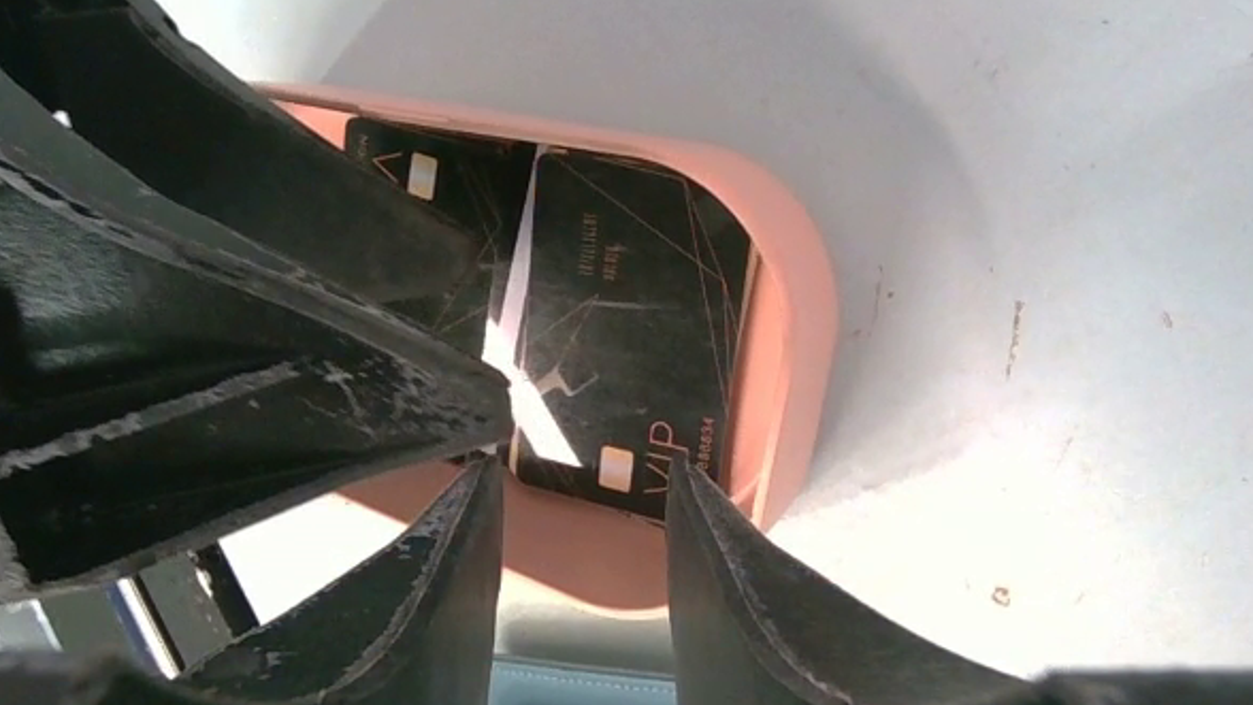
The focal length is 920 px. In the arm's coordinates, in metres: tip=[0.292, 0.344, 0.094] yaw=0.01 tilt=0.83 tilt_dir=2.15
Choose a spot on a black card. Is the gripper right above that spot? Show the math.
Black card: pixel (642, 248)
Spot straight below the gripper: (746, 388)
Gap right in the image ≈ -0.025 m
Gap up in the image ≈ 0.031 m
Image right, in the arm's axes = (cos(yaw), sin(yaw)) = (cos(0.01), sin(0.01)) = (1.000, 0.010)
Image up, in the arm's axes = (-sin(yaw), cos(yaw)) = (-0.010, 1.000)
Move = gap right · image right + gap up · image up = -0.025 · (1.000, 0.010) + 0.031 · (-0.010, 1.000) = (-0.025, 0.031) m
New position = tip + move = (0.292, 0.344) + (-0.025, 0.031) = (0.267, 0.375) m
Distance to move = √((-0.025)² + 0.031²) = 0.040 m
Lined up (within 0.02 m)? 0.040 ≥ 0.02, so no
